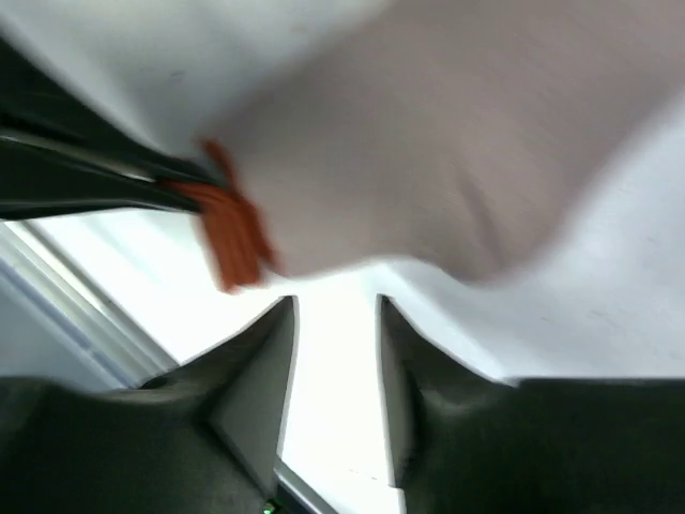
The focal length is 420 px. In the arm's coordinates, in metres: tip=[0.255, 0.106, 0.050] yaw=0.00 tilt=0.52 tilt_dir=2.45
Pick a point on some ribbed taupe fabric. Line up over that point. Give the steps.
Ribbed taupe fabric: pixel (445, 138)
Where the gripper would land: (376, 253)
Gap right in the picture ≈ 0.024 m
Gap up in the picture ≈ 0.052 m
Picture right, in the arm's axes = (cos(yaw), sin(yaw)) = (cos(0.00), sin(0.00)) = (1.000, 0.000)
Picture up, in the arm's axes = (-sin(yaw), cos(yaw)) = (0.000, 1.000)
Move = gap right × picture right + gap up × picture up = 0.024 × (1.000, 0.000) + 0.052 × (0.000, 1.000) = (0.024, 0.052) m
Target = tip + move = (0.255, 0.106) + (0.024, 0.052) = (0.279, 0.158) m
Length of the move = √(0.024² + 0.052²) = 0.057 m
Lined up to begin with (within 0.02 m)? 0.057 ≥ 0.02, so no
